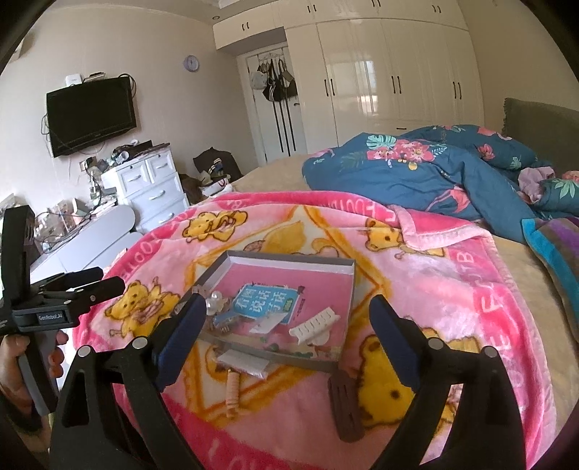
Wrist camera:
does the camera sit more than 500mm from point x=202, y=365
no
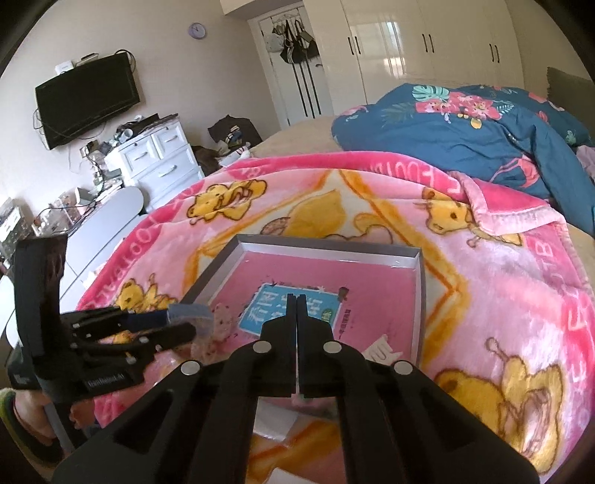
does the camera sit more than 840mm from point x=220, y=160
yes
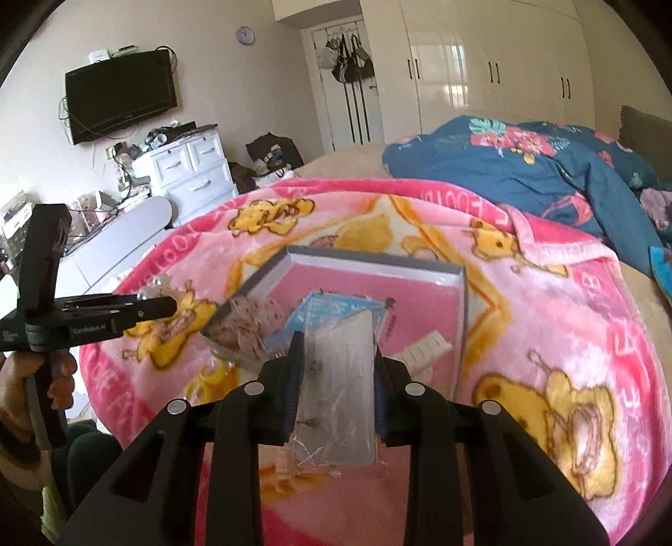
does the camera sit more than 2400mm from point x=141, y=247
no
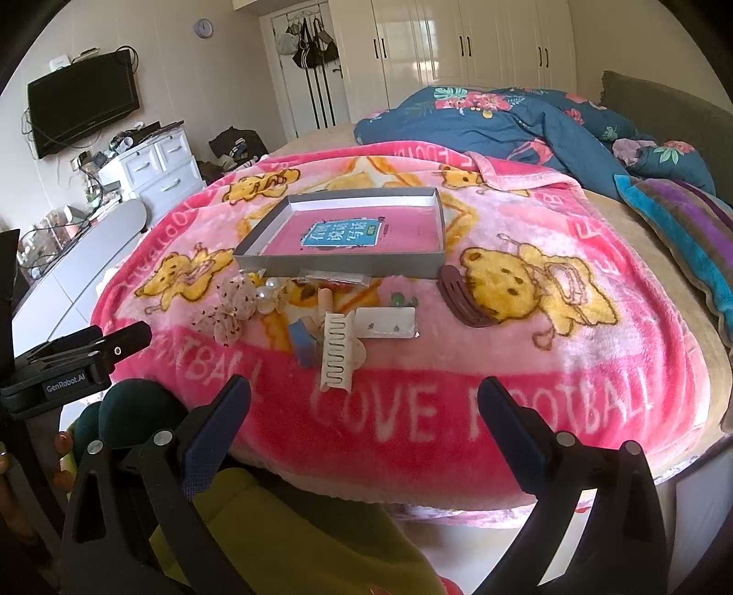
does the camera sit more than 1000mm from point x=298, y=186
no
